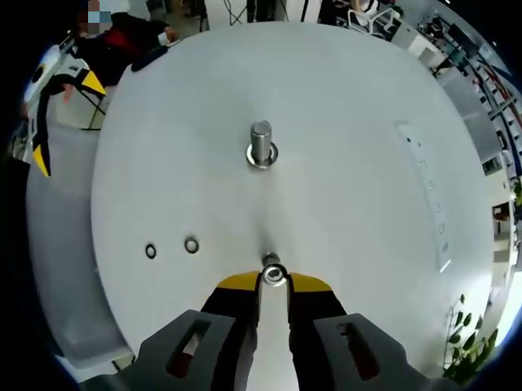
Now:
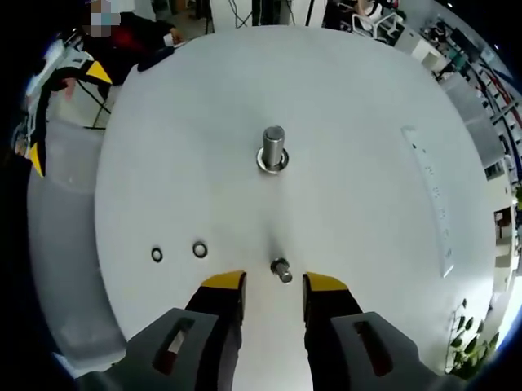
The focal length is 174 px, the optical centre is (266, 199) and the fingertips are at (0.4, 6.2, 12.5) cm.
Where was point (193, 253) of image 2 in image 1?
[185, 249]
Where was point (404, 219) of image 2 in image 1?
[399, 215]
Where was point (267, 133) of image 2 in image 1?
[254, 129]
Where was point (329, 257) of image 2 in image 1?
[321, 253]
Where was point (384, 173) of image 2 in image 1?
[378, 169]
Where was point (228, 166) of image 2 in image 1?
[219, 163]
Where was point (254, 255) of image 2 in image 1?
[245, 250]
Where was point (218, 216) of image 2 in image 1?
[209, 211]
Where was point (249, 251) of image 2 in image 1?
[240, 246]
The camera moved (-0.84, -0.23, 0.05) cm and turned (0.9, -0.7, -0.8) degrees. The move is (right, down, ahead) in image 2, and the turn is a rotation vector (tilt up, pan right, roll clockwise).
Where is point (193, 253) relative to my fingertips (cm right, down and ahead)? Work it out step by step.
Same point in image 1: (185, 249)
Lens distortion: too large to triangulate
Depth ≈ 17.8 cm
Right of the camera ≈ -8.3 cm
Down from the camera ≈ 6.1 cm
Offset = (right, down, depth) − fingertips = (-8.3, 6.1, 17.8) − (0.4, 6.2, 12.5) = (-8.7, -0.1, 5.3) cm
Between the fingers? no
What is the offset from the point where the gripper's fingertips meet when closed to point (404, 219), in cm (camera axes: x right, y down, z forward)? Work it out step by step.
Same point in image 1: (399, 215)
Lens distortion: too large to triangulate
Depth ≈ 19.1 cm
Right of the camera ≈ 19.9 cm
Down from the camera ≈ 2.8 cm
Offset = (right, down, depth) − fingertips = (19.9, 2.8, 19.1) − (0.4, 6.2, 12.5) = (19.5, -3.4, 6.6) cm
Between the fingers? no
